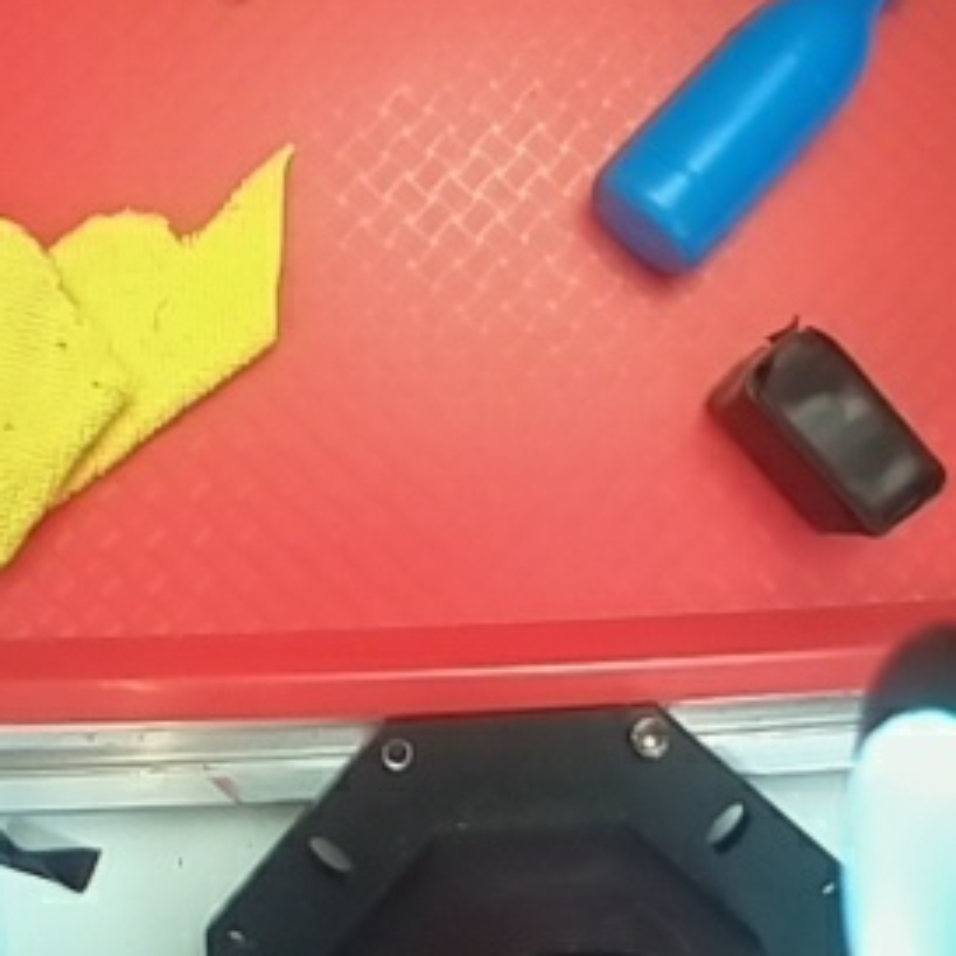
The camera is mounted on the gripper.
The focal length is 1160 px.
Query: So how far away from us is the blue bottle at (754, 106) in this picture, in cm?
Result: 27.6
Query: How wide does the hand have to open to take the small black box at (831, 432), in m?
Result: 0.049
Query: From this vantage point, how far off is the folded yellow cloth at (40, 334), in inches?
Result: 11.2
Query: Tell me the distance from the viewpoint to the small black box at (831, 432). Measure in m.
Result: 0.259
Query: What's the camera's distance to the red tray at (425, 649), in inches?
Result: 10.9
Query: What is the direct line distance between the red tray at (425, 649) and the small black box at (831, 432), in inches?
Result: 4.2
